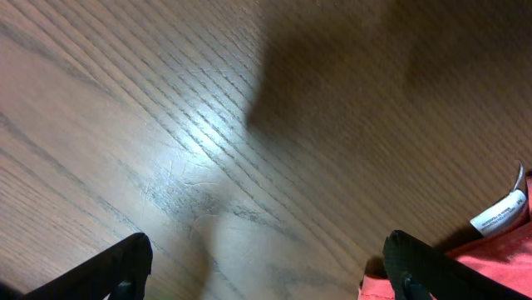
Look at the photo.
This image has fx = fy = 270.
What distance lies between the red cloth at (497, 255) and the tips of the gripper?
[A] 22cm
[B] 14cm
[C] 6cm
[D] 9cm
Answer:
[B]
